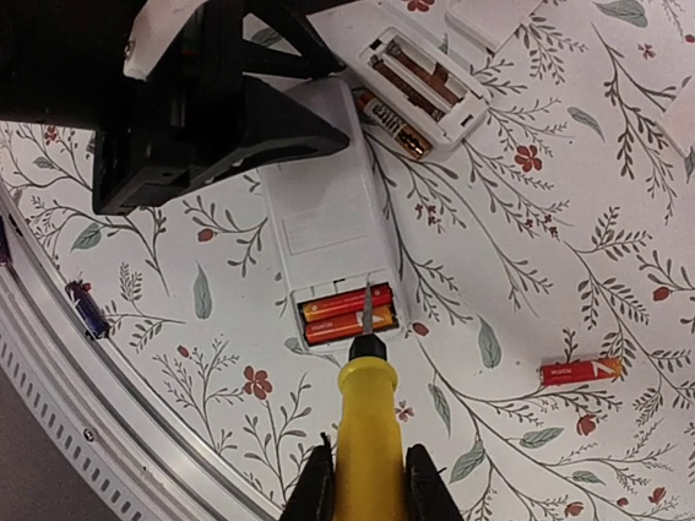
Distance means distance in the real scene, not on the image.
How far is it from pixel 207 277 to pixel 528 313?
170 millimetres

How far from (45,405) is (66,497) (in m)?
0.087

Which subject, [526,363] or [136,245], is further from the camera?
[136,245]

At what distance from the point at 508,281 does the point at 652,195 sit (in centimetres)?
9.2

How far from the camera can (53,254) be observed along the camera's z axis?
0.825 ft

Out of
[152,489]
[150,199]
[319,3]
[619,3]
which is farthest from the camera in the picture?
[152,489]

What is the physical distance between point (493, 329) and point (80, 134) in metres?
0.290

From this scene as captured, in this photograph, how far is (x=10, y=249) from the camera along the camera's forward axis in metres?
0.263

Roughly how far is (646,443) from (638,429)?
12 mm

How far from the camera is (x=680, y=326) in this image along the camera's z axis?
173 mm

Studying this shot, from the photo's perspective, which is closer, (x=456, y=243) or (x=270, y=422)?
(x=456, y=243)

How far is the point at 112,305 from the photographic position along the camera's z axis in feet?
0.789

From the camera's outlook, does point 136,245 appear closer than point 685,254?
No

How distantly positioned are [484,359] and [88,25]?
20.9cm

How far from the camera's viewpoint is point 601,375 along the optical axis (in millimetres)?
175

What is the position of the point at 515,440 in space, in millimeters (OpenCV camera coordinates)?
(87, 95, 194)

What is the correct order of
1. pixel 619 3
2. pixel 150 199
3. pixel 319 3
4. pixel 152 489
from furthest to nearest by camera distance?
pixel 152 489, pixel 619 3, pixel 150 199, pixel 319 3

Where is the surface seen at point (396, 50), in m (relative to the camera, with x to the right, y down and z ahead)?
(0.023, -0.102, 0.185)

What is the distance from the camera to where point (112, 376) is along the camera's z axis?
243mm

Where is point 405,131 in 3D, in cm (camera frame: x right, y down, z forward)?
(2.7, -6.1, 19.0)

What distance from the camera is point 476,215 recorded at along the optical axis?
0.194 metres

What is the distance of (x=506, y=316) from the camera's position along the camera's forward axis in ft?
0.634

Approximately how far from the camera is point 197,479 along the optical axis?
0.233m
